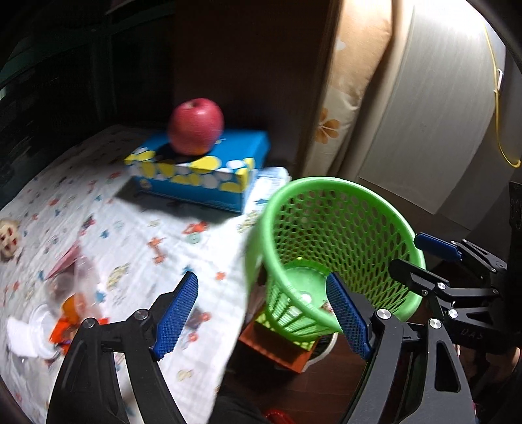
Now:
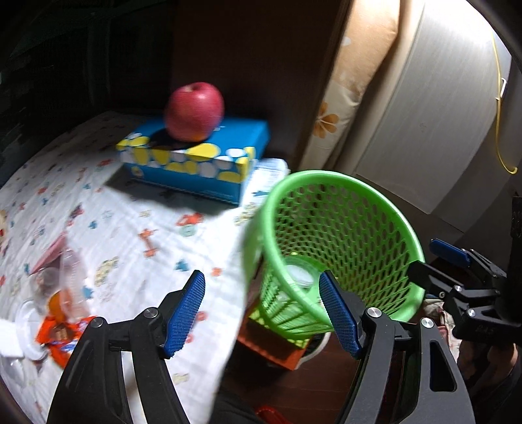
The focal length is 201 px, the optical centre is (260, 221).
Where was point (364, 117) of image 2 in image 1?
[365, 120]
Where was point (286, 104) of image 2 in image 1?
[284, 114]
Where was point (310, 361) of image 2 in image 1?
[318, 363]
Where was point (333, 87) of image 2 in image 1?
[332, 93]
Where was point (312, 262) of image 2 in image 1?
[317, 266]
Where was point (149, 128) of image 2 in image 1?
[155, 142]
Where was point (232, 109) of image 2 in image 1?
[232, 121]
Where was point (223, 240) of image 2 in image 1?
[227, 246]
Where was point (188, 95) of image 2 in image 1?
[188, 112]
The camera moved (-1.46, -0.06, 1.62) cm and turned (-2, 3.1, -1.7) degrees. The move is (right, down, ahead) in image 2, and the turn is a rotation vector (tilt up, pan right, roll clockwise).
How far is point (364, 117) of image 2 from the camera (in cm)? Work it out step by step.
Same point in image 1: (365, 120)
Lens distortion: too large to triangulate
Depth by eye ≈ 58.0 cm
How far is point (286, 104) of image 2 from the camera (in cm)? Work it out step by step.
Same point in image 1: (284, 114)
Lens distortion: too large to triangulate
Depth by eye ≈ 31.1 cm
